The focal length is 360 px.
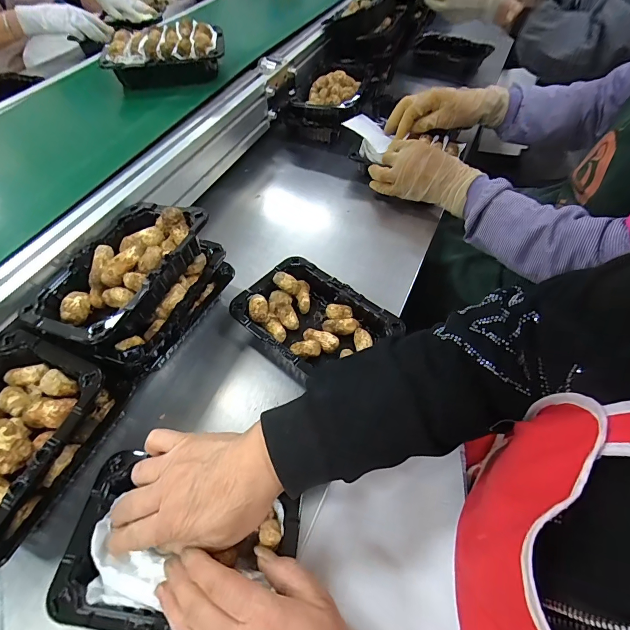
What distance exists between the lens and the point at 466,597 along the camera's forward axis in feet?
0.699

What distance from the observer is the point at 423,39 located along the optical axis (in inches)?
38.96

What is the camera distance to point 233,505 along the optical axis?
28.1 centimetres

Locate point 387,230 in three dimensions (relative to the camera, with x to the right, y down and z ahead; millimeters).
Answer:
(115, -135, 579)

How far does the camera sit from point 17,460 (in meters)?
0.309

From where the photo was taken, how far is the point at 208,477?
0.292 meters

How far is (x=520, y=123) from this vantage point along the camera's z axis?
0.623m

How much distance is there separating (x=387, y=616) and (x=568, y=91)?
78.5 cm

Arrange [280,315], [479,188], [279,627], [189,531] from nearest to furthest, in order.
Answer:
1. [279,627]
2. [189,531]
3. [280,315]
4. [479,188]

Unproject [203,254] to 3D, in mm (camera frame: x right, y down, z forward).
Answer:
(-136, -75, 445)

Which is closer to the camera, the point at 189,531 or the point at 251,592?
the point at 251,592

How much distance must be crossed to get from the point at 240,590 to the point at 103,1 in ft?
4.818

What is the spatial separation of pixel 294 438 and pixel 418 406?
10.3cm

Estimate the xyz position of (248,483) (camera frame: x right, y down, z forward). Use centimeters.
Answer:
(-5.3, 13.3, 28.6)

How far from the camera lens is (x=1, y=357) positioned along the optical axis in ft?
1.150

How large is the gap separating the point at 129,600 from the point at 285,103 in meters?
0.755

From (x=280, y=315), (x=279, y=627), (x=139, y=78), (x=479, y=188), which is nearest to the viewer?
(x=279, y=627)

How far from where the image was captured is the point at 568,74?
73.6cm

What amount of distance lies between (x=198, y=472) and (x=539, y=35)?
999 millimetres

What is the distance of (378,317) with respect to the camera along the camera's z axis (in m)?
0.438

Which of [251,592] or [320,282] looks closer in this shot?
[251,592]

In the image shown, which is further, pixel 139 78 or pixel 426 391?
pixel 139 78

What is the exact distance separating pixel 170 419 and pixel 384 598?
0.288 m
